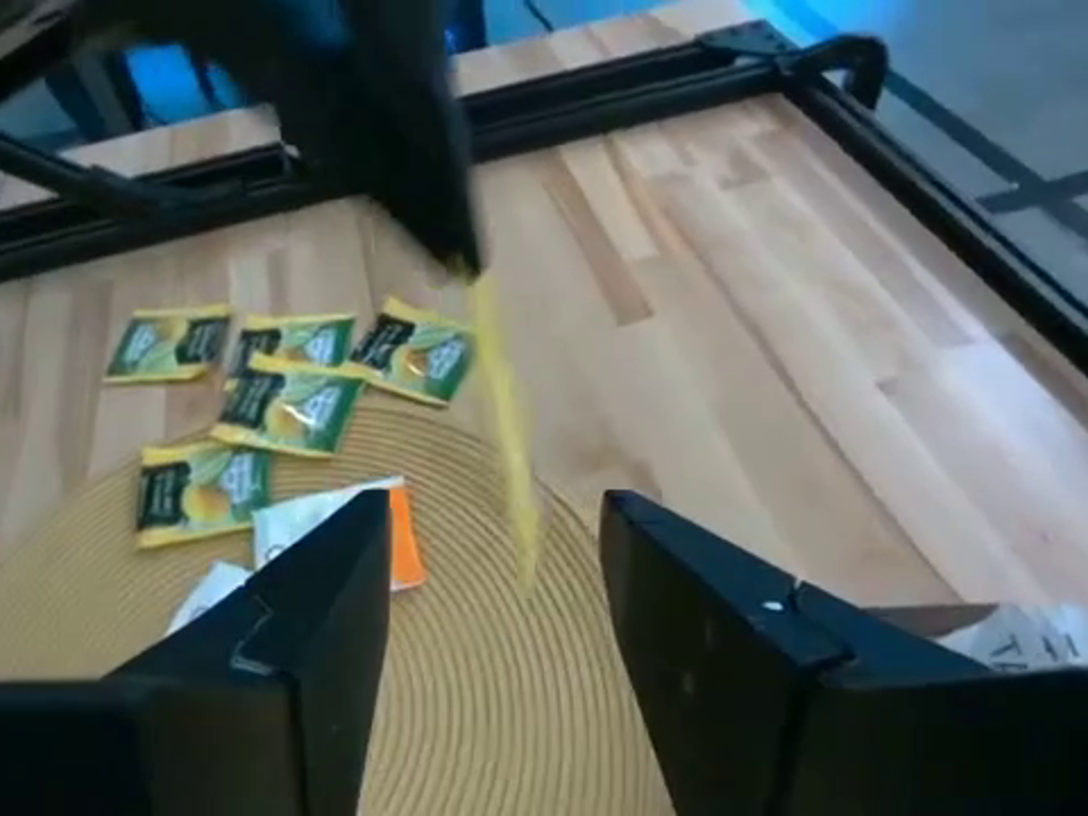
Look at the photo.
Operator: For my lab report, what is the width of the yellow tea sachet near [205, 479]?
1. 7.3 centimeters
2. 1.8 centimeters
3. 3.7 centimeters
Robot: 1
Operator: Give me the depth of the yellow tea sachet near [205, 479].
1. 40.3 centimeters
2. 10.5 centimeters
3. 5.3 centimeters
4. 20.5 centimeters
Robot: 1
